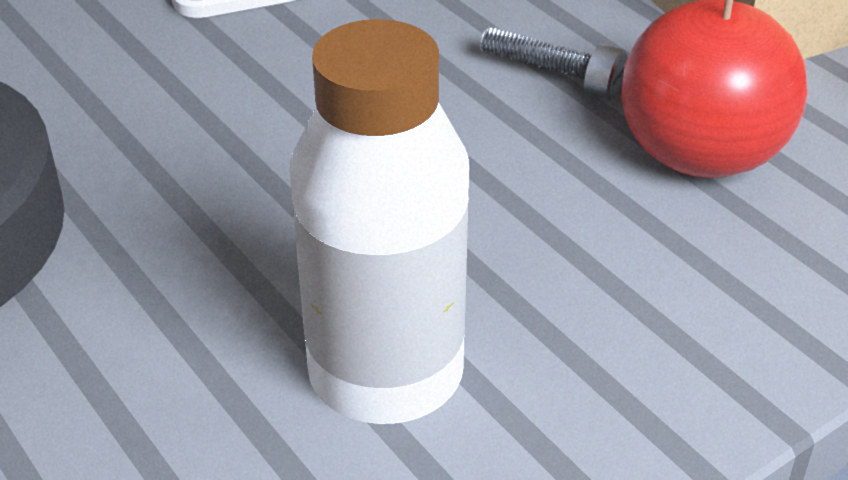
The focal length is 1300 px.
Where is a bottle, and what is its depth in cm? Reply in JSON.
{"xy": [381, 226], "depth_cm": 31.2}
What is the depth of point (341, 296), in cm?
33.0
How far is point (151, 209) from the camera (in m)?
0.429
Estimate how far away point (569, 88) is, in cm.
48.0
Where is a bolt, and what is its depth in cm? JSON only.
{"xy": [568, 62], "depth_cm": 47.2}
